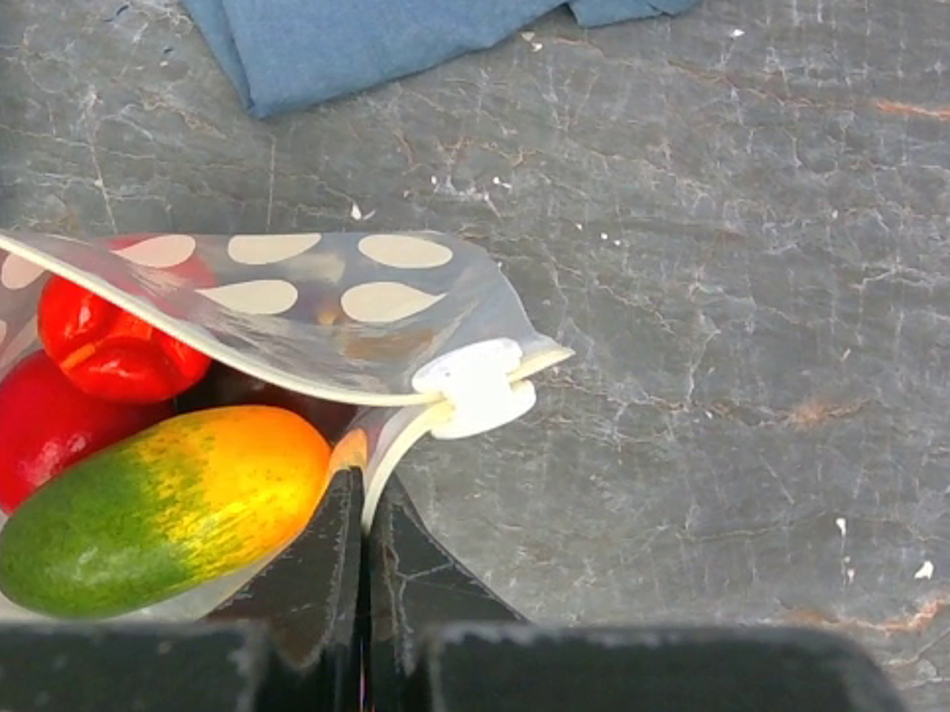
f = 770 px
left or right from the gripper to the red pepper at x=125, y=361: Left
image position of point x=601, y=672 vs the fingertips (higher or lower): Lower
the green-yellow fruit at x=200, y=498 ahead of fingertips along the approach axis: 0.050m
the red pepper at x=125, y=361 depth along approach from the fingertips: 0.095m
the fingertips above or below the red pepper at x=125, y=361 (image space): Below
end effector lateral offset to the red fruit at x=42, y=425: Left 0.121m
